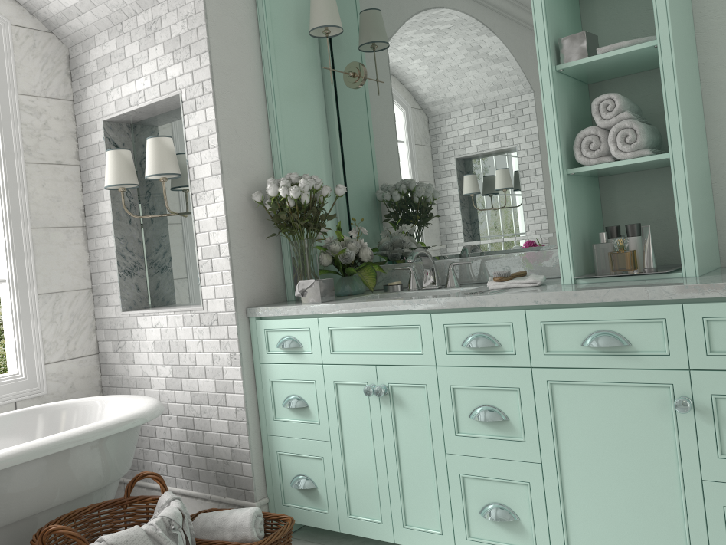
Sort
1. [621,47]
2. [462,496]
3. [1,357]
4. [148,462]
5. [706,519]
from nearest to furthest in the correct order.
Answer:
[706,519], [621,47], [462,496], [148,462], [1,357]

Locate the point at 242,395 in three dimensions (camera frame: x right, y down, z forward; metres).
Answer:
(-0.58, 0.60, 3.31)

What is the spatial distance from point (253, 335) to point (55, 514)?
1.12 m

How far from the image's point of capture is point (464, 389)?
267 centimetres

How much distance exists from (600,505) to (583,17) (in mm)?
2032

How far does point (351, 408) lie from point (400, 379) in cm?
32

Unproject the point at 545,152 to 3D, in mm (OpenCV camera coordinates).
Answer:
(847, -554, 3117)

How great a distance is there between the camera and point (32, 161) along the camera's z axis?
12.4 ft

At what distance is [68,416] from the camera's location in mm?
3463

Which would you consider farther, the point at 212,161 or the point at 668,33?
the point at 212,161

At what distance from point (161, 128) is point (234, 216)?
882 mm

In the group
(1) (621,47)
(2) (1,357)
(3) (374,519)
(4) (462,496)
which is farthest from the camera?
(2) (1,357)

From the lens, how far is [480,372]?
8.57ft

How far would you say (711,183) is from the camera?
2719mm

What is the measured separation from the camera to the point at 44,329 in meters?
3.79

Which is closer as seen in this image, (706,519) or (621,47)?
(706,519)

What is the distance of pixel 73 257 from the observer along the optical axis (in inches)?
155

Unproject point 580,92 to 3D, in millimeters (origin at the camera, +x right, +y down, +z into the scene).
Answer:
(934, -774, 2882)

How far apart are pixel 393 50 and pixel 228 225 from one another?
50.5 inches

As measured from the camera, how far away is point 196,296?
147 inches

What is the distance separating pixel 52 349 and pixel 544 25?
3052 millimetres

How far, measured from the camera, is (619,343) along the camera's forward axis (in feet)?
7.44

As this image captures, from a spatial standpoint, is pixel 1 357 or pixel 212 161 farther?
pixel 1 357
